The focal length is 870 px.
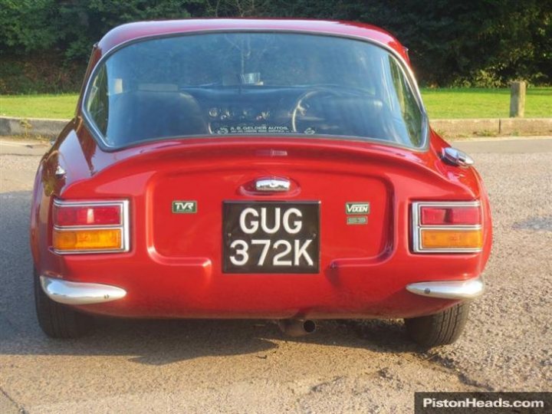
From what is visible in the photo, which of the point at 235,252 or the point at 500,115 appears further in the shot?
the point at 500,115

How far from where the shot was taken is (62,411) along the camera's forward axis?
3305 millimetres

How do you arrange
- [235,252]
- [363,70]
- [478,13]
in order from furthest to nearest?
[478,13] → [363,70] → [235,252]

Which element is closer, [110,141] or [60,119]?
[110,141]

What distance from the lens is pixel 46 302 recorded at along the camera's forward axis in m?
3.92

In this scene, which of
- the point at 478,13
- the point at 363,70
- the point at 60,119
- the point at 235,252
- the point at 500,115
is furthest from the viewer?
the point at 478,13

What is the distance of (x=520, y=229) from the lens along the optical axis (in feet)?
21.7

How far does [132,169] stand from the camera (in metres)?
3.46

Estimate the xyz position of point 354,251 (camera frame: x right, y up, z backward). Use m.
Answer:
(0.32, -0.18, -3.50)

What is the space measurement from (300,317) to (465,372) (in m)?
0.76

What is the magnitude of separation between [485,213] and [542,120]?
10.5m

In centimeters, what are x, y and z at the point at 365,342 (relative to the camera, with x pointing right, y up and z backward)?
(43, -65, -414)

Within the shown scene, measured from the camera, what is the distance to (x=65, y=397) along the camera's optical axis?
135 inches

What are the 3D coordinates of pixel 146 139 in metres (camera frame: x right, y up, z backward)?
(-0.55, 0.29, -3.67)

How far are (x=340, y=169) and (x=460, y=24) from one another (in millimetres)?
27210

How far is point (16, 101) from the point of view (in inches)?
744

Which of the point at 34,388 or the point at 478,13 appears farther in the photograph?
the point at 478,13

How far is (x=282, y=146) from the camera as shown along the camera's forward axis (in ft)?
11.3

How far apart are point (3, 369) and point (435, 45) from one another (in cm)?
2700

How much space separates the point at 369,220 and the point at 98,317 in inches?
61.0

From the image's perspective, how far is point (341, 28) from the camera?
4.53 m

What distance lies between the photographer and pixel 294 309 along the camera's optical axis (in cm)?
356

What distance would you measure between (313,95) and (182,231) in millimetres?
1094
